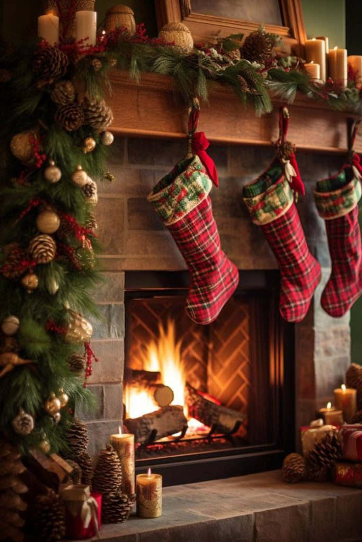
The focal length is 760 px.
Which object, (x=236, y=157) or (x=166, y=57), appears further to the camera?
(x=236, y=157)

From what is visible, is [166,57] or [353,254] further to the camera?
[353,254]

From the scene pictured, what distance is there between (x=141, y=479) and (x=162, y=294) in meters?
0.67

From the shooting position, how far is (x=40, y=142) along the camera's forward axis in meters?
2.17

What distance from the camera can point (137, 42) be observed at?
2.31m

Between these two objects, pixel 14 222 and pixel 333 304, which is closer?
pixel 14 222

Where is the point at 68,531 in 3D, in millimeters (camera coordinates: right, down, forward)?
(-318, 739, 2154)

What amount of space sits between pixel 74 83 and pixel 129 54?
0.21m

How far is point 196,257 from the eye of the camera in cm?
255

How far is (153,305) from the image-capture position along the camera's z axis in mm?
2932

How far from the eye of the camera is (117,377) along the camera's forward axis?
8.27 feet

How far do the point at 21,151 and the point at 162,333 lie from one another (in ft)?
3.49

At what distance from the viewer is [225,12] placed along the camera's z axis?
2736 millimetres

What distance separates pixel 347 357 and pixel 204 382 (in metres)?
0.59

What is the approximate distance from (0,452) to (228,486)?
0.94m

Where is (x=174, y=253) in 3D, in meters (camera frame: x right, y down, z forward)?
(-0.02, -0.06, 2.65)

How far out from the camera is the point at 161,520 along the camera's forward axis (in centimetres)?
232

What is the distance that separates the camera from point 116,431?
253 centimetres

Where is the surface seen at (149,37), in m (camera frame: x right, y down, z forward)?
(-0.11, -0.80, 2.59)

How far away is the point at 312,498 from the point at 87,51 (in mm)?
1610

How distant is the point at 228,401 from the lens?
3086 mm
